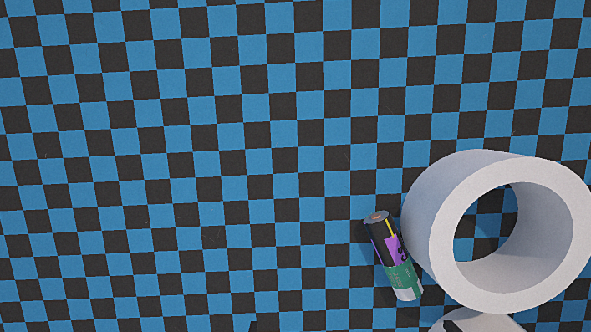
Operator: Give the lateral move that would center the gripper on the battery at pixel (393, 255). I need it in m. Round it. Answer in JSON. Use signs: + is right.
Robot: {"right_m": 0.05}
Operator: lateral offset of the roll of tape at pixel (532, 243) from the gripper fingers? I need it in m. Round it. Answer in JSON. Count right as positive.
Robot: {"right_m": 0.15}
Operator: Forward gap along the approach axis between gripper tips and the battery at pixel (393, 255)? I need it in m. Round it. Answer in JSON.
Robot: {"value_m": 0.09}
